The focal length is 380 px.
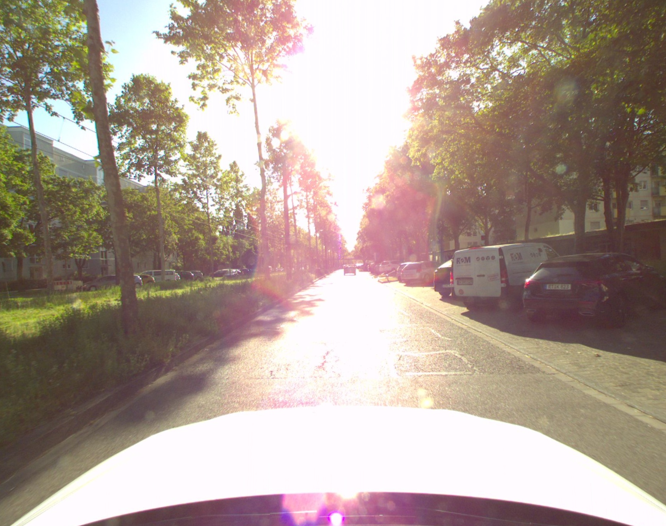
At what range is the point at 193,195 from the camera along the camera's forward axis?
42.3m

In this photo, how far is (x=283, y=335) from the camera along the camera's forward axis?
27.2ft

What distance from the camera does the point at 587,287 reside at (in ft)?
23.6

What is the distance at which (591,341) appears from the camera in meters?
6.44

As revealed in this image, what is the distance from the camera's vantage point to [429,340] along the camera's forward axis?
7.28m

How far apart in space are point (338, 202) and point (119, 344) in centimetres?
5077

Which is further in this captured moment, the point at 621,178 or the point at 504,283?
the point at 621,178

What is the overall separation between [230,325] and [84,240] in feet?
101

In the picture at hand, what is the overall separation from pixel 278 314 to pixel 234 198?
45.7 metres

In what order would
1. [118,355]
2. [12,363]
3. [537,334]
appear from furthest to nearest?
[537,334]
[118,355]
[12,363]

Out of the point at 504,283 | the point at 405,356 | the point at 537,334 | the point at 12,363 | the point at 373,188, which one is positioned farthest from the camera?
the point at 373,188

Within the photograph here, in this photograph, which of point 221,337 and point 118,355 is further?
point 221,337

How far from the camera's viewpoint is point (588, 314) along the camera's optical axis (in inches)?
282

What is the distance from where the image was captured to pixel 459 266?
11219mm

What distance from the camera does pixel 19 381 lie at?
451 cm

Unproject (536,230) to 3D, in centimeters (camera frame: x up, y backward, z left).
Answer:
(514, -5922, -3217)

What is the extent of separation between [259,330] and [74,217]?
105ft

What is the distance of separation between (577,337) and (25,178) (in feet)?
151

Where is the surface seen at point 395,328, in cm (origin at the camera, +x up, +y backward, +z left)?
(-151, -868, -143)

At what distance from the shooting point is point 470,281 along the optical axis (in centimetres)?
1086

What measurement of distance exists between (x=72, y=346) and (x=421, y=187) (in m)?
38.1

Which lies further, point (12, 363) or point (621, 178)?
point (621, 178)

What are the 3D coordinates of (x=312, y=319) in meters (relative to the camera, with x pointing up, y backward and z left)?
(-1.56, -10.49, 0.58)
